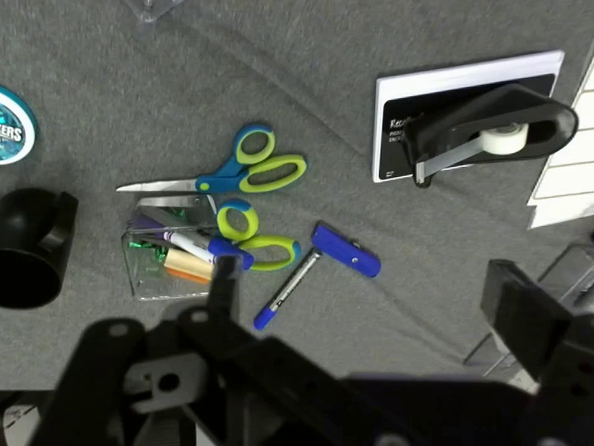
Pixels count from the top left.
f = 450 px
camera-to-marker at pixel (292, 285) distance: 0.627 m.
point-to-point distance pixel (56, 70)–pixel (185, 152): 0.139 m.
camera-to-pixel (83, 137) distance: 0.450 m.
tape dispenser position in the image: (506, 100)
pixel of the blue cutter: (347, 251)
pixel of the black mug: (18, 219)
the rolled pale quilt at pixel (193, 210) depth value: Not in view.
